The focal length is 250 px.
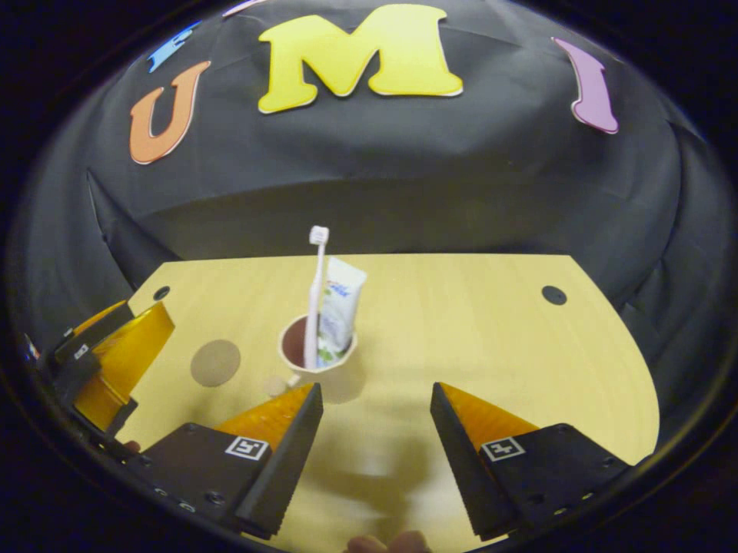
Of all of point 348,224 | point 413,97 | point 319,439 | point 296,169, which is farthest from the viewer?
point 348,224

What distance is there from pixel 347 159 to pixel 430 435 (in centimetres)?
45.0

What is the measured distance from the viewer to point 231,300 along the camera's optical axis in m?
0.406

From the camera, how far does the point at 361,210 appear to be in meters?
0.433

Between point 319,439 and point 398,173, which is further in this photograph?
point 398,173

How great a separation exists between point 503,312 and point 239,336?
41.3 centimetres

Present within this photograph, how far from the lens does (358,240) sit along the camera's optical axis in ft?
1.586

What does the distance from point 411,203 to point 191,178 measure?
458 millimetres

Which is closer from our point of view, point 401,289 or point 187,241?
point 401,289

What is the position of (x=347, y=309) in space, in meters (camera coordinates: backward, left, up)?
(-0.204, 0.018, -0.031)

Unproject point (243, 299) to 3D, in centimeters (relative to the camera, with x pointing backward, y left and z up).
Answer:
(-40.7, 22.9, -4.7)

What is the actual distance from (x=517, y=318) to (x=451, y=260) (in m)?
0.192

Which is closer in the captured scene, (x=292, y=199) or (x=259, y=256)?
(x=292, y=199)

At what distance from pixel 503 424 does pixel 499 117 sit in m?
0.434

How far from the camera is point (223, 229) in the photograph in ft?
1.541

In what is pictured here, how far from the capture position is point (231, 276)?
0.469 meters

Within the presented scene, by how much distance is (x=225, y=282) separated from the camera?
45.3 cm

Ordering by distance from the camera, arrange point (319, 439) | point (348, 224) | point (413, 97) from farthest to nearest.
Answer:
1. point (348, 224)
2. point (413, 97)
3. point (319, 439)

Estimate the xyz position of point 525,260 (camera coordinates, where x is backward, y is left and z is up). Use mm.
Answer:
(-454, -335, 41)

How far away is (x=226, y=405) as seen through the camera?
23.1 centimetres

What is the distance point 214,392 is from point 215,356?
0.069 m

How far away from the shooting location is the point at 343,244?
19.44 inches

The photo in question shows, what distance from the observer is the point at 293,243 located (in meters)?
0.497
